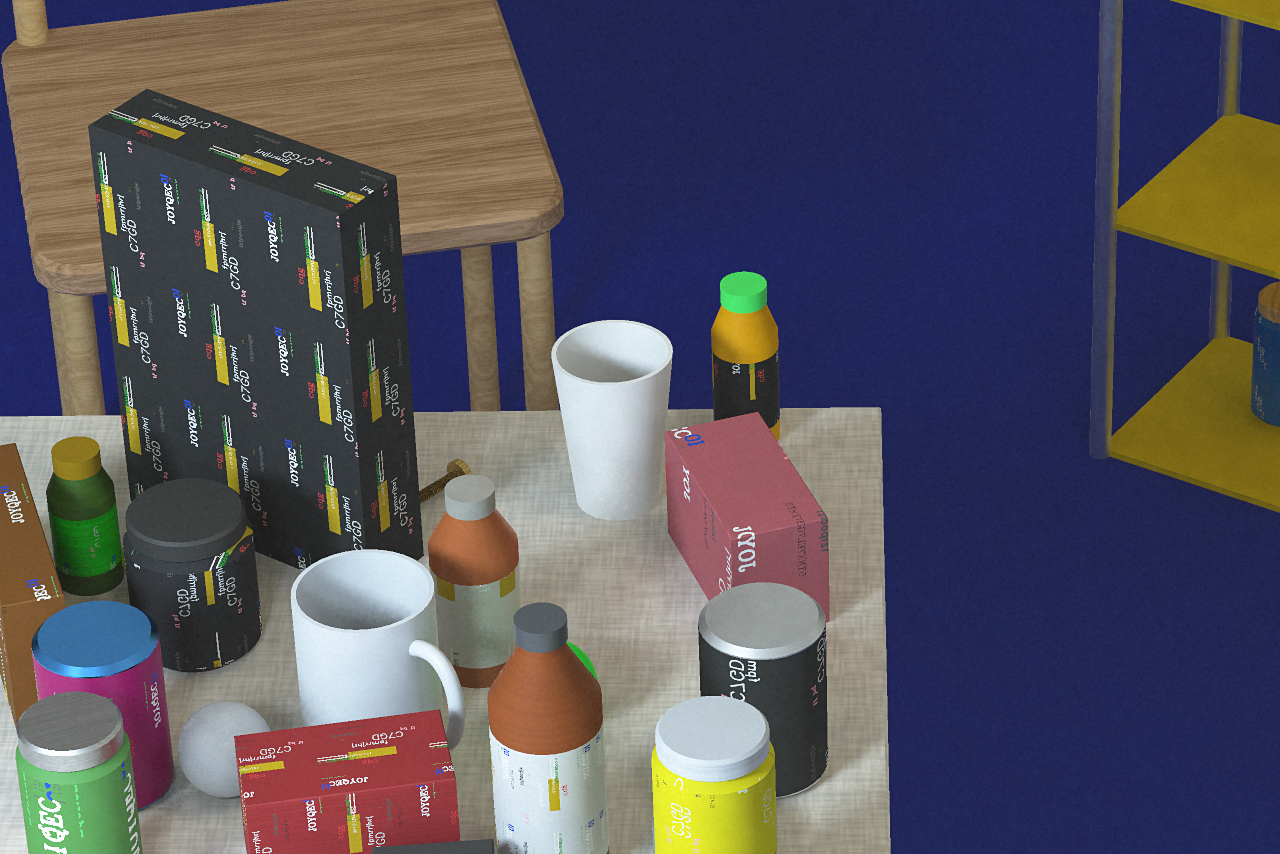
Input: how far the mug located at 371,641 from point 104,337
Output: The distance is about 189 cm.
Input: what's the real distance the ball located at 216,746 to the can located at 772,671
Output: Just about 33 cm.
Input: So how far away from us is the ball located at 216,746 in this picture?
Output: Around 271 cm.
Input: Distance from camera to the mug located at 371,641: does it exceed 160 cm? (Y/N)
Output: Y.
